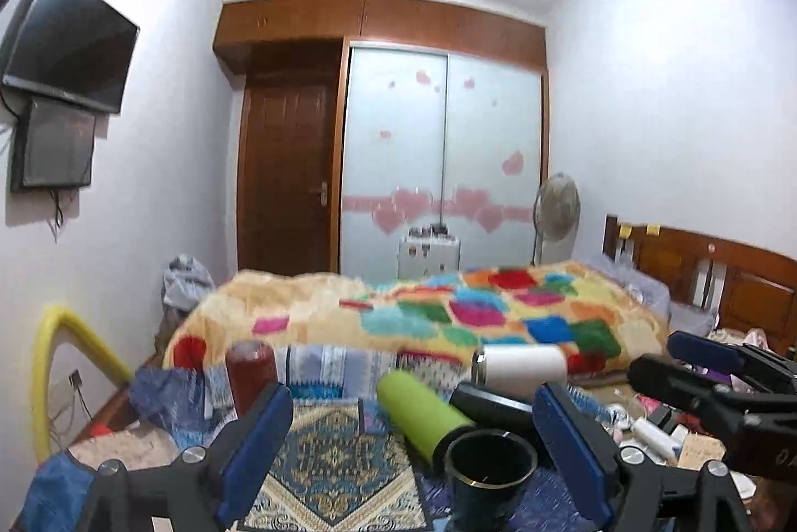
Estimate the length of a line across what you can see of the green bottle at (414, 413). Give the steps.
Physical size ~ 6.5 cm
Opposite edges: (397, 430), (435, 393)
Apparent size = sqrt((435 - 397)**2 + (430 - 393)**2) = 53 px
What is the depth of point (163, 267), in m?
1.522
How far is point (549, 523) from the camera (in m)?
0.250
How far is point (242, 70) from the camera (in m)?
2.142
